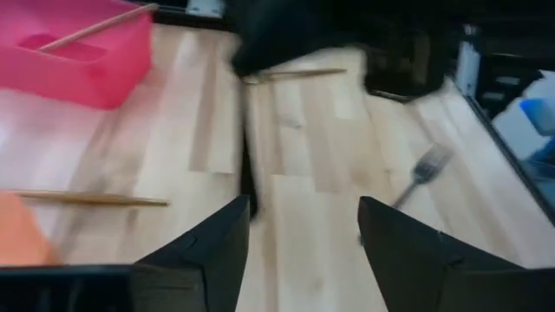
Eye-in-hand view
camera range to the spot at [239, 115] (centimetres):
34.3
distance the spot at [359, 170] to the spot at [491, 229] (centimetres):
15.1
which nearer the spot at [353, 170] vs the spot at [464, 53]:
spot at [353, 170]
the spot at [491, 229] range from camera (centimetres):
29.8
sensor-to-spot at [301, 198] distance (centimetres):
28.5
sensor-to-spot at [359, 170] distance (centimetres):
32.1
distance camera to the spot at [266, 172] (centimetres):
29.8
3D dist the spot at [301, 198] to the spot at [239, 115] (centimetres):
13.1
